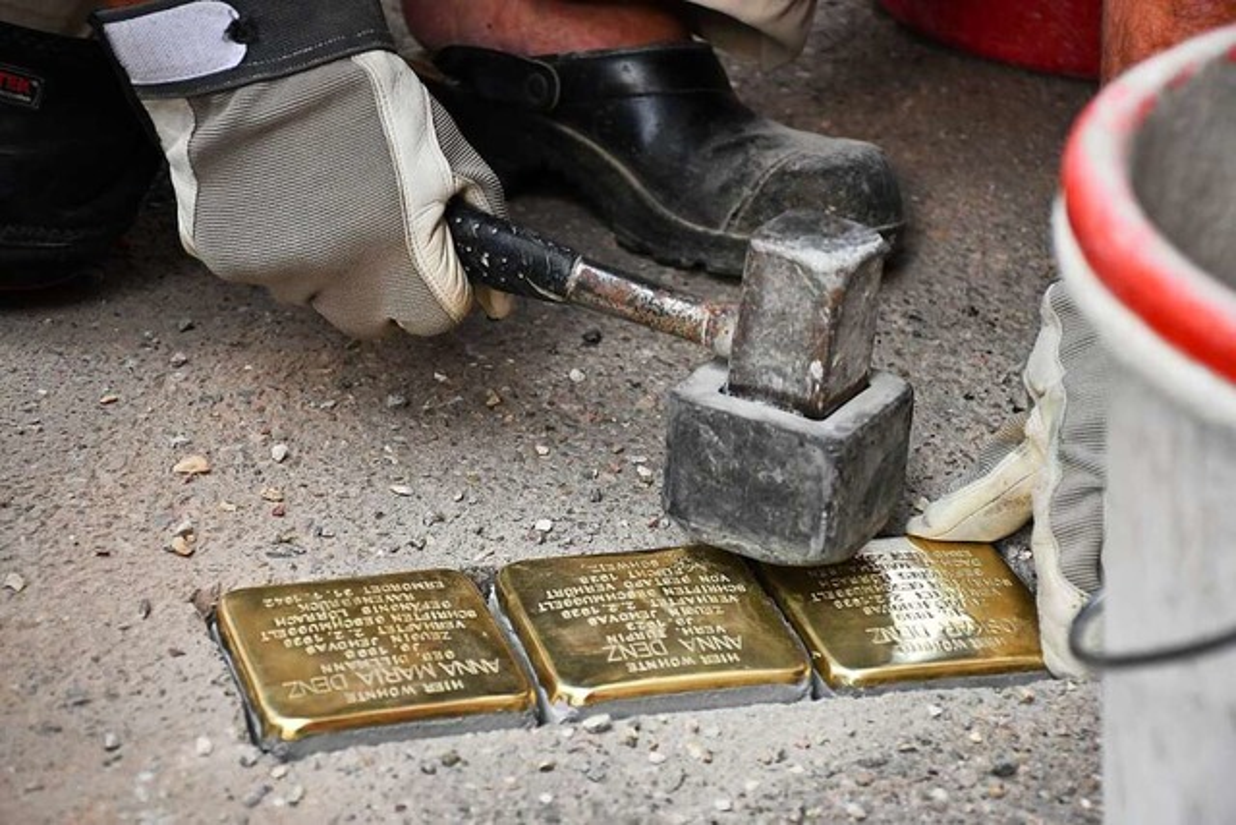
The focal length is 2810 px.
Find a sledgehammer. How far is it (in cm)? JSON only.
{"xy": [771, 395], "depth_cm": 95.6}
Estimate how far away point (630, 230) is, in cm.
121.6
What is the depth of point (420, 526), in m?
1.04
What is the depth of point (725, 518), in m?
0.97
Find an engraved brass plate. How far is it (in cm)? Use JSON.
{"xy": [647, 625], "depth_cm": 96.9}
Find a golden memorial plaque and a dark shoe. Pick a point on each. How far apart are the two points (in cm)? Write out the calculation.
Golden memorial plaque: at (369, 659), depth ≈ 94.1 cm
Dark shoe: at (659, 147), depth ≈ 119.8 cm
Difference across the image ≈ 22.0 cm
Depth difference = 119.8 - 94.1 = 25.7 cm
Straight-line distance = √(difference across the image² + depth difference²) = √(22.0² + 25.7²) = 33.8 cm
